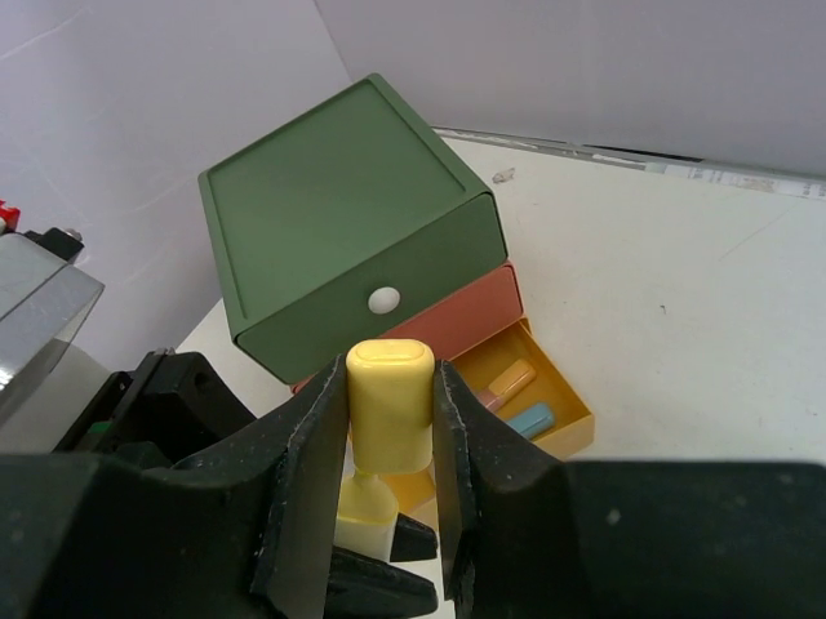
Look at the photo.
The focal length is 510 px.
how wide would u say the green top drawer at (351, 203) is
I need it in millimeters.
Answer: 181 millimeters
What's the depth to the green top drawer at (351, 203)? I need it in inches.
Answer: 13.8 inches
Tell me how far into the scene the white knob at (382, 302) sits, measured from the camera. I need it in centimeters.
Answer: 33.0 centimeters
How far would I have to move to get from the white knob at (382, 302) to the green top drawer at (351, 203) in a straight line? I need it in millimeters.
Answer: 76 millimeters
